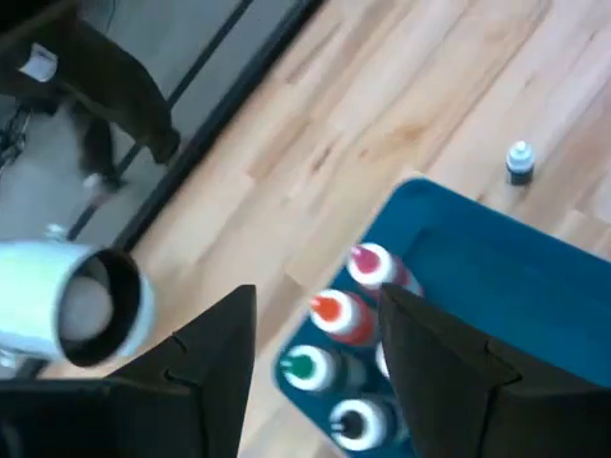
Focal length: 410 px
> In the end effector's frame, what displacement reaches the blue tray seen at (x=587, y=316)? Round it. Reply in plain English.
Approximately 0.20 m to the right, 0.09 m down and 0.15 m forward.
